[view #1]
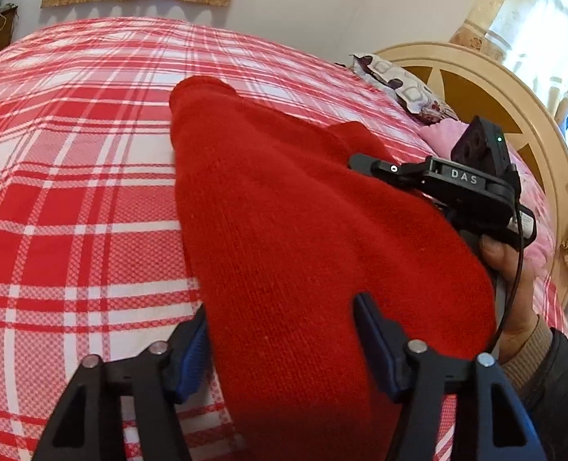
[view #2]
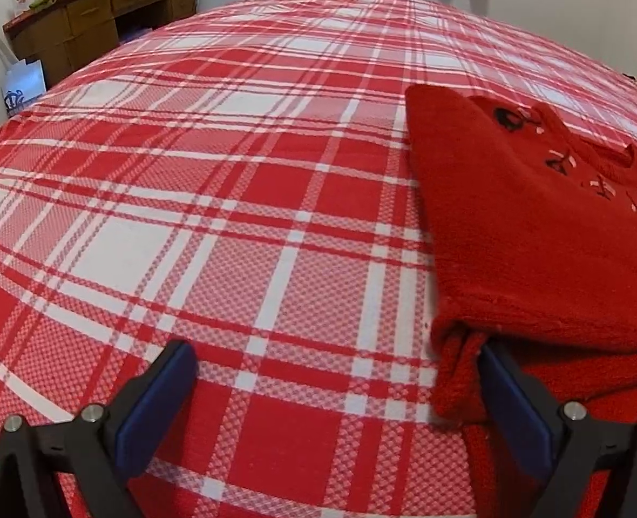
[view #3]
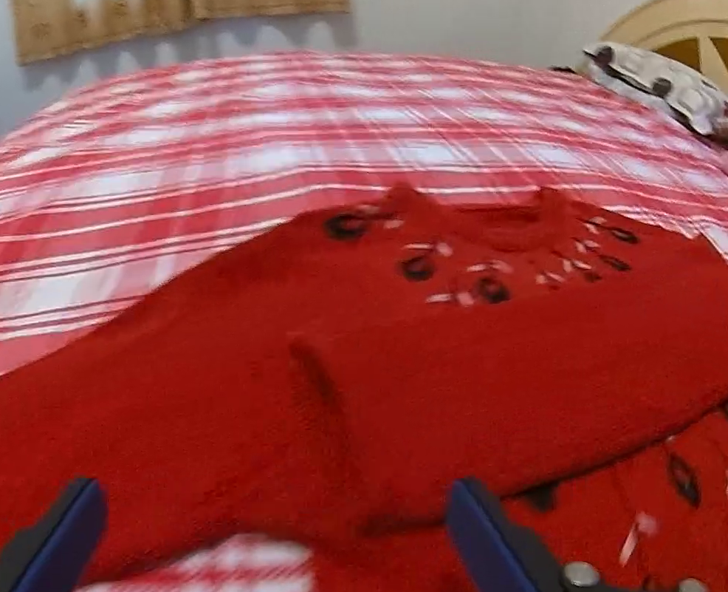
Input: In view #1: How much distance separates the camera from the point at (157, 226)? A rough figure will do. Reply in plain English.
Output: 0.13 m.
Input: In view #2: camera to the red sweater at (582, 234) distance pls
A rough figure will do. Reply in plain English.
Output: 0.12 m or so.
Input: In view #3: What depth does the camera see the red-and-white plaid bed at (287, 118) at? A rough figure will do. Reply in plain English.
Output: It's 0.55 m away.
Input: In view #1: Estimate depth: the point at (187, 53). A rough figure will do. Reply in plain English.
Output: 0.37 m or so.
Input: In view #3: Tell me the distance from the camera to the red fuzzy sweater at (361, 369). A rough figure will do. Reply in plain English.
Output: Looks like 0.19 m.
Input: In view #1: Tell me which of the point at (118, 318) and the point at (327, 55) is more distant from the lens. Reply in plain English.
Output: The point at (327, 55) lies farther out.
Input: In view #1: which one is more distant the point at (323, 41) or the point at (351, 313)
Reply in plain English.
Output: Probably the point at (323, 41).
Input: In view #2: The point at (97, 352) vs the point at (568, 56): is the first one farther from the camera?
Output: No.
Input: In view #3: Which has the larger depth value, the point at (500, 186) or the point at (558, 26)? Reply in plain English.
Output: The farther one is the point at (558, 26).
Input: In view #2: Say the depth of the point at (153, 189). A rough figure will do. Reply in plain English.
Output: It's 0.17 m away.
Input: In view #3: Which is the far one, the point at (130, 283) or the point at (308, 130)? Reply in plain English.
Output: the point at (308, 130)
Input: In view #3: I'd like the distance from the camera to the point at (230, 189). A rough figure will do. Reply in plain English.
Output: I'd say 0.37 m.
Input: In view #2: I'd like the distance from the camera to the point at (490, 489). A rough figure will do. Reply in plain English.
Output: Approximately 0.08 m.
